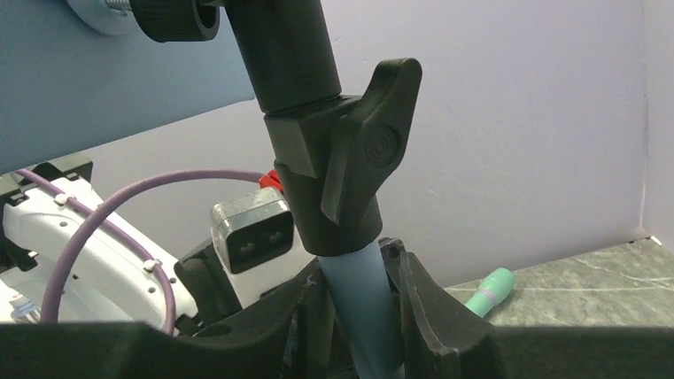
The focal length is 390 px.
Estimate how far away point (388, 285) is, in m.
0.121
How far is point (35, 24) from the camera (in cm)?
8.8
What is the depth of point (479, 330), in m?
0.073
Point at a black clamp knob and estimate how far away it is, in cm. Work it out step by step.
Pixel: (371, 130)
Edge pixels: (348, 226), (387, 60)
Size in pixels = sqrt((387 - 348)^2 + (226 - 60)^2) = 171 px
True size: about 4.2 cm
Distance = focal length * true size / size in pixels = 390 * 4.2 / 171 = 9.6 cm
